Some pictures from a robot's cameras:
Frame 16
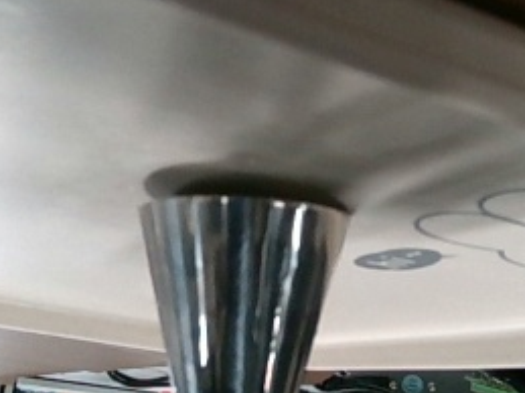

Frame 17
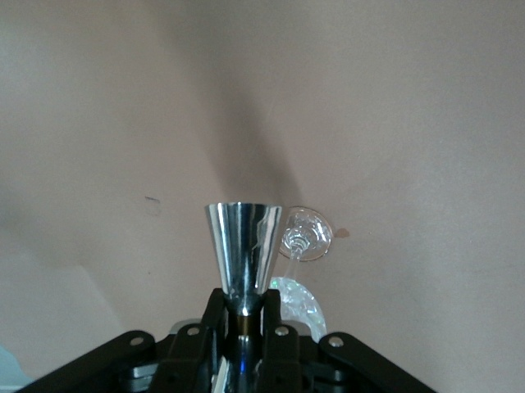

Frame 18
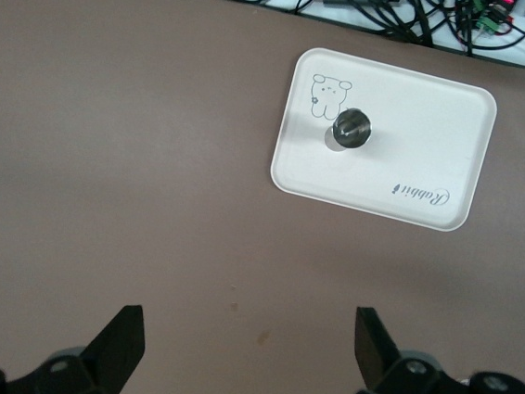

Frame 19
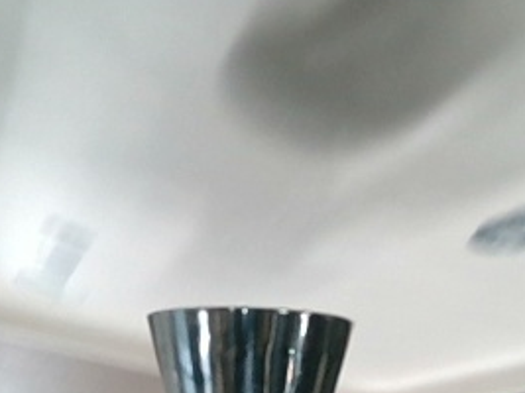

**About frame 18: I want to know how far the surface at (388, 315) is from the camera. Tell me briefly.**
Looks like 56.1 centimeters.

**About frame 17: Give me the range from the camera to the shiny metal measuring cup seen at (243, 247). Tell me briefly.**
Maybe 13.4 centimeters.

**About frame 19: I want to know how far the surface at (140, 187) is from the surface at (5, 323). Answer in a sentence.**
I get 15.7 centimeters.

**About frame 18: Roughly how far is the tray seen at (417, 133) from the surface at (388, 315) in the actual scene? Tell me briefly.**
Approximately 28.6 centimeters.

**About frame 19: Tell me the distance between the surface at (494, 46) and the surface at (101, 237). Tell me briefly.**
14.4 centimeters

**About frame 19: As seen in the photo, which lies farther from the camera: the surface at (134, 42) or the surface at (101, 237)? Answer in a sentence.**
That's the surface at (101, 237).

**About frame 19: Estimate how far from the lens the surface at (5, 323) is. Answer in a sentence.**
The camera is 32.5 centimeters from the surface at (5, 323).

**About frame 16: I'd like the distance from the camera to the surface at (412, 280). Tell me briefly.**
20.9 centimeters or so.

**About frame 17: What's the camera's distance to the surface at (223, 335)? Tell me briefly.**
Roughly 13.9 centimeters from the viewpoint.

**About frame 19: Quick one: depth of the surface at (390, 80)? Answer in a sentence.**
It's about 14.2 centimeters away.

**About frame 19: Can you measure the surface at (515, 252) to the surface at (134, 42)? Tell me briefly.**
Best guess: 11.3 centimeters.

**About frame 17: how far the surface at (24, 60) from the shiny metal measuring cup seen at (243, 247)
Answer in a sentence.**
It comes to 37.1 centimeters.

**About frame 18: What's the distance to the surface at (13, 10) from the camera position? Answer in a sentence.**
I'd estimate 55.3 centimeters.

